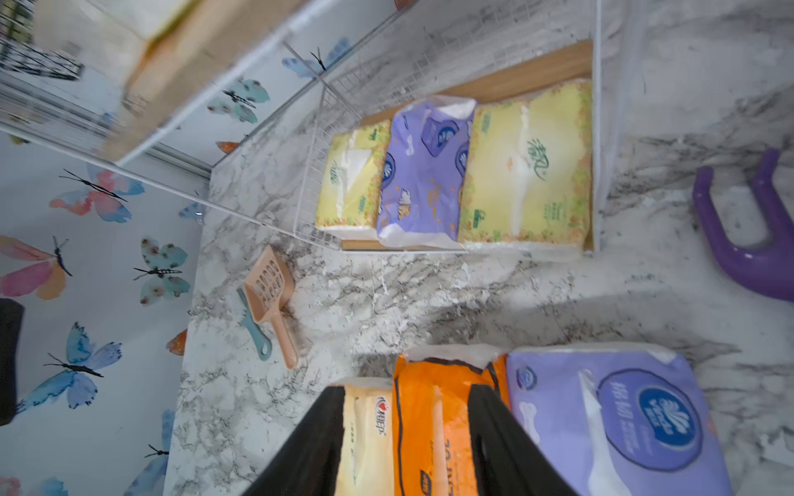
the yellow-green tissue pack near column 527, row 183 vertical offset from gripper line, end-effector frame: up: 33 mm
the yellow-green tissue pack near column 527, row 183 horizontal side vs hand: right
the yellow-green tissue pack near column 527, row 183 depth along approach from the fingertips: 151 mm
